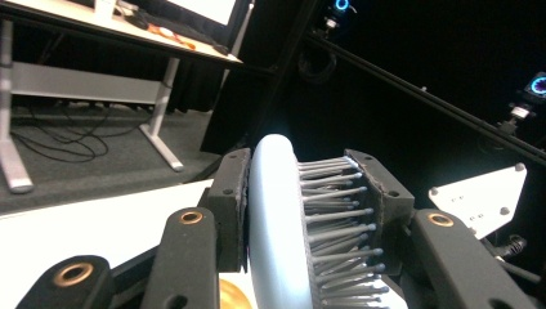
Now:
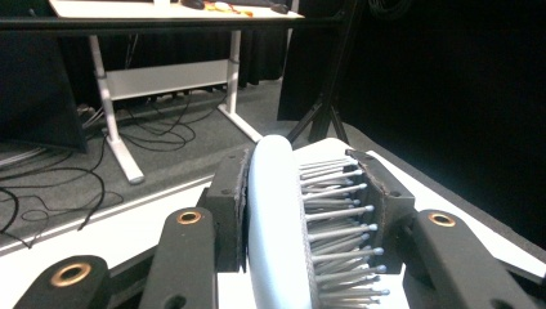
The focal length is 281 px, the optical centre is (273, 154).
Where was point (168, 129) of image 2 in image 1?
[76, 138]
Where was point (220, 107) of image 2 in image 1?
[142, 127]
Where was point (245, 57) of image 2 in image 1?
[178, 85]
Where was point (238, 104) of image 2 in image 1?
[163, 128]
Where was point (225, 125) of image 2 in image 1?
[144, 146]
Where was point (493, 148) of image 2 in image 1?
hidden
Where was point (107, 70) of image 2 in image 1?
[15, 60]
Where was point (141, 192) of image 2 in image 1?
[24, 204]
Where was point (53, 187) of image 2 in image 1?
out of view
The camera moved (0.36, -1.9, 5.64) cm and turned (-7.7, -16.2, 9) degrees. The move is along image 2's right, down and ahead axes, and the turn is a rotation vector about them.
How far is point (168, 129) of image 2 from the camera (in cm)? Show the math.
Match in image 1: (76, 138)
Lens distortion: small
With the camera's turn undone = (76, 138) rotated by (7.7, 16.2, -9) degrees = (173, 126)
Disparity in x = 173 − 168 = 5 px, too small to triangulate
Depth ≈ 168.2 cm
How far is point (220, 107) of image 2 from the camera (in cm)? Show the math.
Match in image 1: (142, 127)
Lens distortion: small
With the camera's turn undone = (142, 127) rotated by (7.7, 16.2, -9) degrees = (223, 106)
Disparity in x = 223 − 220 = 3 px, too small to triangulate
Depth ≈ 194.4 cm
